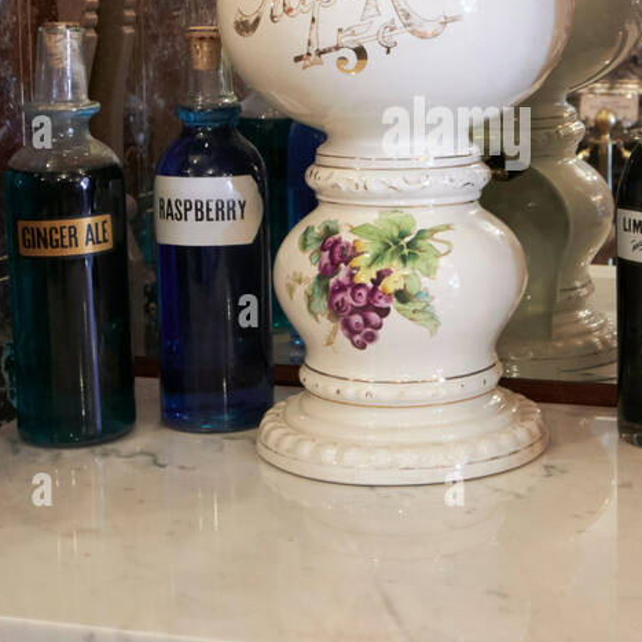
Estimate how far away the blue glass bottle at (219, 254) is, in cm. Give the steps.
Opposite edges: (201, 26), (216, 433)
Physical span ~ 31.7 cm
Apparent span = sqrt((216 - 201)**2 + (433 - 26)**2) = 407 px
Focal length ~ 1530 px
Depth = focal length * physical span / apparent span = 1530 * 31.7 / 407 = 119.2 cm
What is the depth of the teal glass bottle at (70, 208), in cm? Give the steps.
Opposite edges: (65, 22), (73, 447)
Physical span ~ 32.5 cm
Apparent span = sqrt((73 - 65)**2 + (447 - 22)**2) = 425 px
Depth = focal length * physical span / apparent span = 1530 * 32.5 / 425 = 117.0 cm
